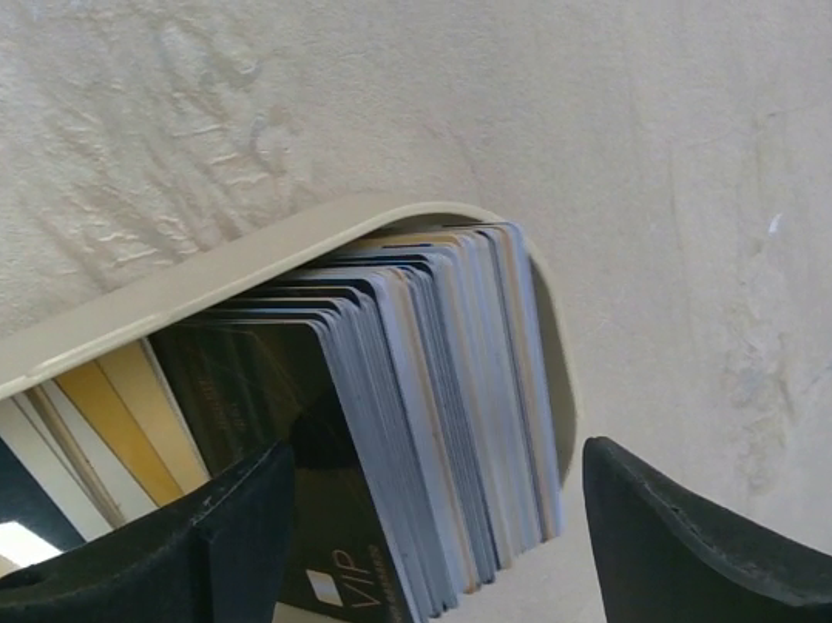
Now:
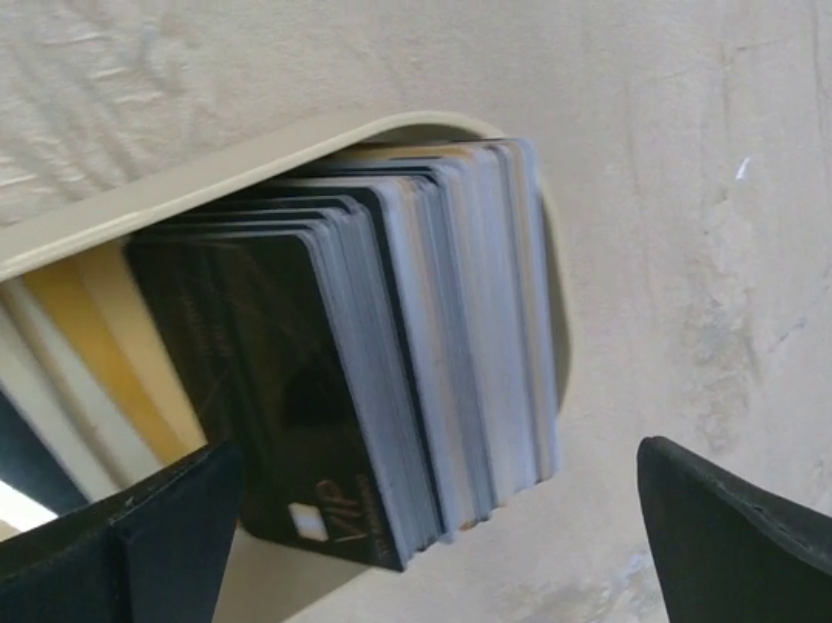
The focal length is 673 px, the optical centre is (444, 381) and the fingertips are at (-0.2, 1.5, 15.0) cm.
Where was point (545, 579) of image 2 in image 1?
[590, 619]
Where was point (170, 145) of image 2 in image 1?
[272, 219]
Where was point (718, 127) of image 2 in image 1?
[752, 186]
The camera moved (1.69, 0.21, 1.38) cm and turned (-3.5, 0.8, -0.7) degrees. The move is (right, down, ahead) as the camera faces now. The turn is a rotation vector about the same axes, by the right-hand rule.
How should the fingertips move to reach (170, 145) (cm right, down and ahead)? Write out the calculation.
In image 1: (272, 219)
Lens distortion: small
Corrected for the turn = (272, 219) rotated by (3.5, -0.8, 0.7) degrees = (261, 172)
Shift in x = 261 − 170 = 91 px
Pixels from centre = 261 − 444 = -183 px
Depth = (focal length × move right − pixels from centre × move ahead) ÷ shift = (673 × 1.69 − (-183) × 1.38) ÷ 91 = (1137.37 − (-252.54)) ÷ 91 = 1389.91 ÷ 91 = 15.3 cm
Right of the camera = (x − centre x) × depth ÷ focal length = (170 − 444) × 15.3 ÷ 673 = -6.2 cm
Down from the camera = (y − centre y) × depth ÷ focal length = (145 − 381) × 15.3 ÷ 673 = -5.4 cm
From the fingertips = (right, down, depth) − fingertips = (-6.2, -5.4, 15.3) − (-0.2, 1.5, 15.0) = (-6.0, -6.9, 0.3) cm
Is that point where the fingertips would close? no
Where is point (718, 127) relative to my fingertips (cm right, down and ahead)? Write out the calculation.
In image 1: (752, 186)
Lens distortion: small
Corrected for the turn = (752, 186) rotated by (3.5, -0.8, 0.7) degrees = (749, 146)
Shift in x = 749 − 718 = 31 px
Pixels from centre = 749 − 444 = 305 px
Depth = (focal length × move right − pixels from centre × move ahead) ÷ shift = (673 × 1.69 − 305 × 1.38) ÷ 31 = (1137.37 − 420.9) ÷ 31 = 716.47 ÷ 31 = 23.1 cm
Right of the camera ≈ 9.5 cm
Down from the camera ≈ -8.9 cm
From the fingertips = (right, down, depth) − fingertips = (9.5, -8.9, 23.1) − (-0.2, 1.5, 15.0) = (9.7, -10.4, 8.1) cm
Is that point where the fingertips would close? no
